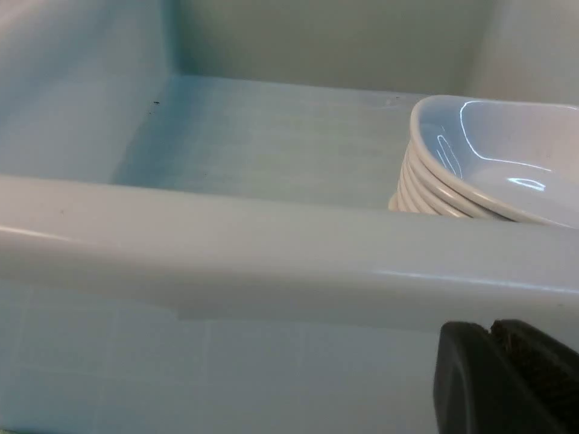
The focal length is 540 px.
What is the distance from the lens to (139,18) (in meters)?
0.50

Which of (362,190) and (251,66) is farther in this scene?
(251,66)

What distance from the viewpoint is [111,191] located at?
0.14 metres

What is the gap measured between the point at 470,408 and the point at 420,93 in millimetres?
591

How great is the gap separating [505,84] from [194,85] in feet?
1.06

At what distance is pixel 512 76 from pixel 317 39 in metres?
0.21

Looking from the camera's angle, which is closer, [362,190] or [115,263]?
[115,263]

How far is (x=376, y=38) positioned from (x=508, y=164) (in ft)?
1.25

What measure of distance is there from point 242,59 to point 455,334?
557mm

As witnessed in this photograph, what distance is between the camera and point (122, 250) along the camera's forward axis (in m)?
0.13

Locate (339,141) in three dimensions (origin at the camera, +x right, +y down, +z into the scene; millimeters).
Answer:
(48, -72, 524)

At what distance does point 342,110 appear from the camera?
58.9 centimetres

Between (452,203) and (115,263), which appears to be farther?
(452,203)

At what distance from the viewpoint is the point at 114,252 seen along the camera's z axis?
0.13 metres

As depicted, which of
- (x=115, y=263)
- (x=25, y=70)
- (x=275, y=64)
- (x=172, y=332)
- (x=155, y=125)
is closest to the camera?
(x=115, y=263)

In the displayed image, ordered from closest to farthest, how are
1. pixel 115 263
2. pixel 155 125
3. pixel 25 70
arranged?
1. pixel 115 263
2. pixel 25 70
3. pixel 155 125

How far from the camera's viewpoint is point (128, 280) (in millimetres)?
132

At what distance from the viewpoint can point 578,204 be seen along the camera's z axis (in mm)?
246

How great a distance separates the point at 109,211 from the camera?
0.449ft

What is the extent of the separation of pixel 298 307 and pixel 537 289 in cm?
5.4

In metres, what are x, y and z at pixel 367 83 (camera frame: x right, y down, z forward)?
(0.090, -0.154, 0.634)

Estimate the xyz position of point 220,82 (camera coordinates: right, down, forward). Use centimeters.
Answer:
(-7.9, -15.4, 62.2)

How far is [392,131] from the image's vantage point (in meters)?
0.55
